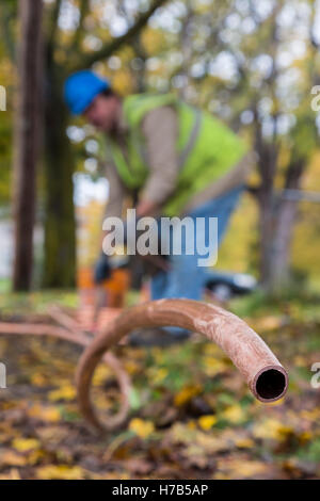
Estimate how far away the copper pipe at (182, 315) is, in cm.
109.4
